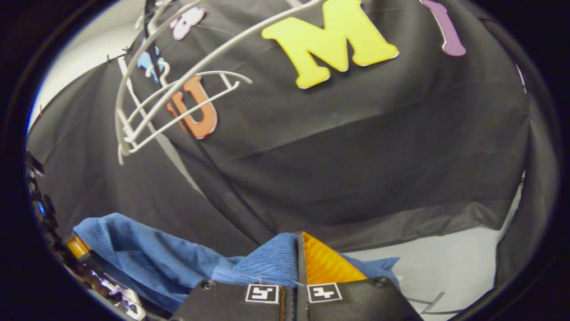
estimated 3D distance, the spot at <214, 197> to the spot at <418, 200>: 1124 mm
the spot at <421, 96> depth: 429 mm
Euclidean the spot at <255, 140>–the spot at <322, 291>: 692 mm
distance camera to the spot at <265, 44>: 476 mm
the spot at <208, 219> distance to camera: 880 mm
camera depth of the spot at <322, 291>: 53 mm
the spot at <421, 96> to the spot at <265, 44> dist: 552 mm
nearer item, the spot at <418, 200> vs the spot at <214, 197>: the spot at <418, 200>
